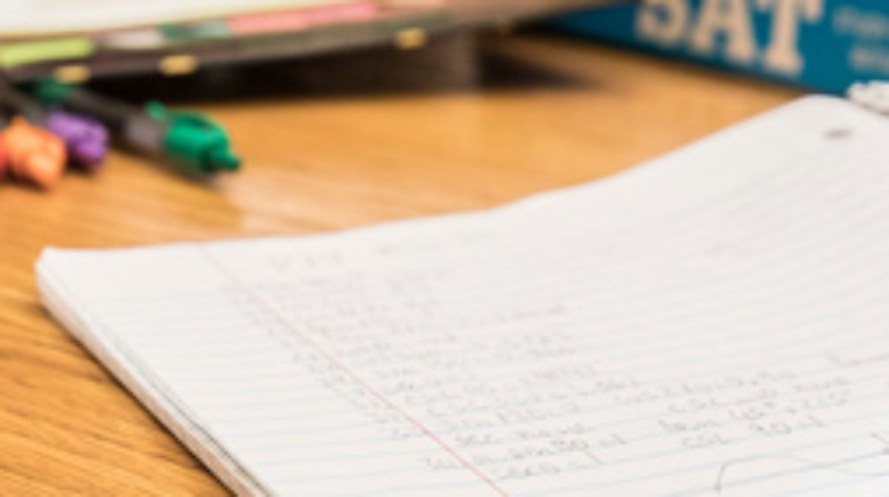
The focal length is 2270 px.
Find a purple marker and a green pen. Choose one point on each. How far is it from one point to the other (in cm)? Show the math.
Purple marker: at (33, 113), depth ≈ 81.5 cm
Green pen: at (148, 127), depth ≈ 79.3 cm
Gap across the image ≈ 4.5 cm
Depth gap = 81.5 - 79.3 = 2.2 cm
Straight-line distance = sqrt(gap across the image^2 + depth gap^2) = sqrt(4.5^2 + 2.2^2) = 5.0 cm
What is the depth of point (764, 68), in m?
0.94
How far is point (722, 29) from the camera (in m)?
0.96
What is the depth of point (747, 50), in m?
0.95
